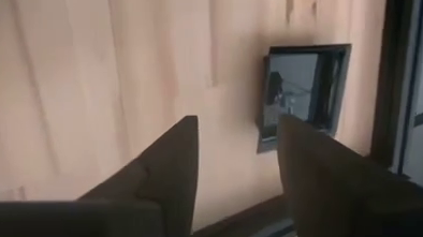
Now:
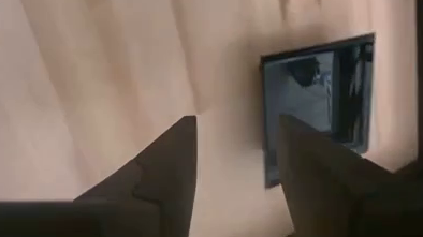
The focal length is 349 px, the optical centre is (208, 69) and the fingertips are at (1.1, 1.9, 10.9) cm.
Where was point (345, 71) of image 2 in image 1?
[325, 70]
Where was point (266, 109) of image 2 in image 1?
[265, 93]
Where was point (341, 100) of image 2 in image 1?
[320, 92]
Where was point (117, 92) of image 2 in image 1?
[156, 54]
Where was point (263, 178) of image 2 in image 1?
[256, 147]
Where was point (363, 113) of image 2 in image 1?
[336, 105]
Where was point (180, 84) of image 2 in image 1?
[204, 59]
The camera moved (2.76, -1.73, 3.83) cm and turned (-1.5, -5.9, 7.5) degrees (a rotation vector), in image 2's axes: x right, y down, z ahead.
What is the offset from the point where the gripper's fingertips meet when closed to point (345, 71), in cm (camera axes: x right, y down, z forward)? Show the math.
In image 1: (325, 70)
Lens distortion: small
Corrected for the turn = (325, 70) rotated by (1.5, 5.9, -7.5) degrees = (365, 42)
Disparity in y = 42 - 71 = -29 px
Pixels from centre = 42 - 69 = -27 px
Depth = (focal length × move down - pixels from centre × move ahead) / disparity = (349 × (-1.73) - (-27) × 3.83) / (-29) = (-603.77 - (-103.41)) / (-29) = -500.36 / (-29) = 17.3 cm
Right of the camera = (x - centre x) × depth / focal length = (345 - 208) × 17.3 / 349 = 6.8 cm
Down from the camera = (y - centre y) × depth / focal length = (71 - 69) × 17.3 / 349 = 0.1 cm
From the fingertips = (right, down, depth) - fingertips = (6.8, 0.1, 17.3) - (1.1, 1.9, 10.9) = (5.7, -1.8, 6.4) cm
Between the fingers? no
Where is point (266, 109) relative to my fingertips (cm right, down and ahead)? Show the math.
In image 1: (265, 93)
Lens distortion: small
Corrected for the turn = (265, 93) rotated by (1.5, 5.9, -7.5) degrees = (305, 74)
Disparity in x = 305 - 266 = 39 px
Pixels from centre = 305 - 208 = 97 px
Depth = (focal length × move right - pixels from centre × move ahead) / disparity = (349 × 2.76 - 97 × 3.83) / 39 = (963.24 - 371.51) / 39 = 591.73 / 39 = 15.2 cm
Right of the camera = (x - centre x) × depth / focal length = (266 - 208) × 15.2 / 349 = 2.5 cm
Down from the camera = (y - centre y) × depth / focal length = (109 - 69) × 15.2 / 349 = 1.7 cm
From the fingertips = (right, down, depth) - fingertips = (2.5, 1.7, 15.2) - (1.1, 1.9, 10.9) = (1.4, -0.2, 4.3) cm
Between the fingers? no
